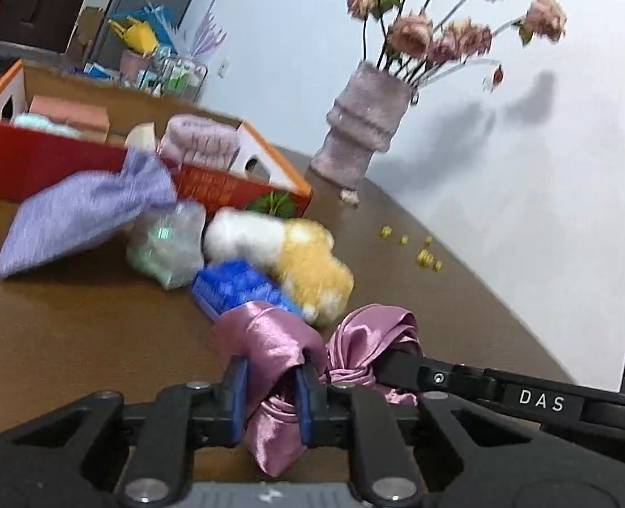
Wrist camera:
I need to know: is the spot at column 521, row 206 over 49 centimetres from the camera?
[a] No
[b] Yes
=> b
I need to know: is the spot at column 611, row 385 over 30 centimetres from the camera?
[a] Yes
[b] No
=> a
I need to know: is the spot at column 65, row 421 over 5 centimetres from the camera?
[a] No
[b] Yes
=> b
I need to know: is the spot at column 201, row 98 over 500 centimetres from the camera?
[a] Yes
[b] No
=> b
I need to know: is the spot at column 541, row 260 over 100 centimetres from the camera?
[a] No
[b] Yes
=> a
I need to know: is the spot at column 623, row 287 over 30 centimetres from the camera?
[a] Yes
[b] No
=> a
